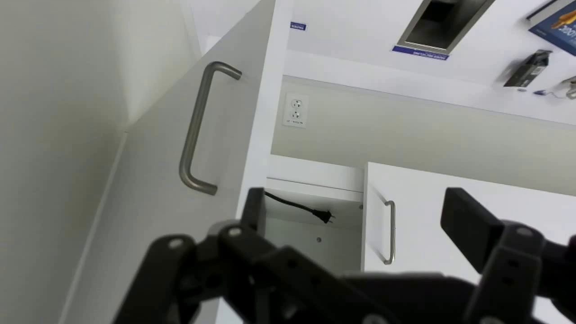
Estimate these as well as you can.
What's the camera's distance to the point at x=204, y=28? Tell me briefly. Close to 39.9 inches.
What depth does the camera see the point at x=128, y=135 at? Tell me briefly. Looks like 24.7 inches.
distance from camera to the point at x=219, y=180? Tell me briefly. About 10.5 inches.
Is the camera closer to the point at x=63, y=112 than to the point at x=553, y=123? (Y/N) Y
What distance separates the point at x=467, y=269 from the camera? Answer in a sentence. I'd say 22.7 inches.
